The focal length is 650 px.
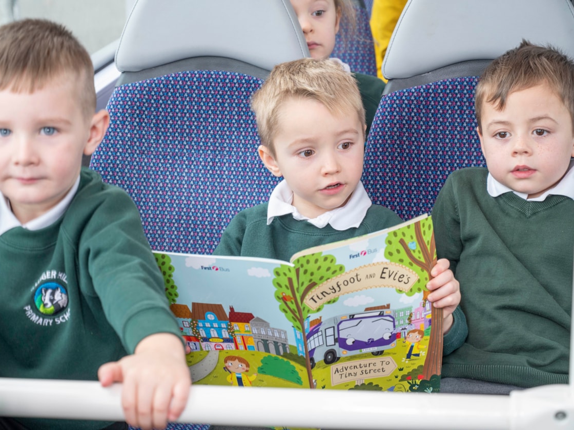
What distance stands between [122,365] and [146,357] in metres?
0.03

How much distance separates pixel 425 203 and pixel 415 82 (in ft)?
0.93

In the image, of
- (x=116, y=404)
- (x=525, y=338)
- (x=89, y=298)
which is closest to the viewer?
(x=116, y=404)

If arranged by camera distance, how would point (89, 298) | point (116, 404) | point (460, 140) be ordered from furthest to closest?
1. point (460, 140)
2. point (89, 298)
3. point (116, 404)

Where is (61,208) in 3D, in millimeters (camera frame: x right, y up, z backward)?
(-367, 10, -1057)

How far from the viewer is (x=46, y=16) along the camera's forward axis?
3.66 metres

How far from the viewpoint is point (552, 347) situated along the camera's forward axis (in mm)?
1224

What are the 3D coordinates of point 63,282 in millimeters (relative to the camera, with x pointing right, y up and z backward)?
(-359, -109, -1044)

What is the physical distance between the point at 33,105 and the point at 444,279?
2.34 ft

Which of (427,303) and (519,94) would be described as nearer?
(427,303)

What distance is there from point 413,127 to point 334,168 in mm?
340

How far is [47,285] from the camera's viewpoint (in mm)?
1042

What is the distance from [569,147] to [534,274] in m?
0.27

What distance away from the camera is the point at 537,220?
4.36ft

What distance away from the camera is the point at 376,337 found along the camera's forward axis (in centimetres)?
110

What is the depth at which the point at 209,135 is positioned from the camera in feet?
5.15

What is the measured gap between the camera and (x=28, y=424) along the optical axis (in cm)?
112

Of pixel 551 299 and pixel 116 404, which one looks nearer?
pixel 116 404

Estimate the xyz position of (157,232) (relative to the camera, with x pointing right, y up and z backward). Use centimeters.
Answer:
(-31, -4, -154)

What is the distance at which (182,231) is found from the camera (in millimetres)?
1544

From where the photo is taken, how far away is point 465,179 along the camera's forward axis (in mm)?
1425

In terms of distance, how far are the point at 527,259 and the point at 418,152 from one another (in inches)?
14.5
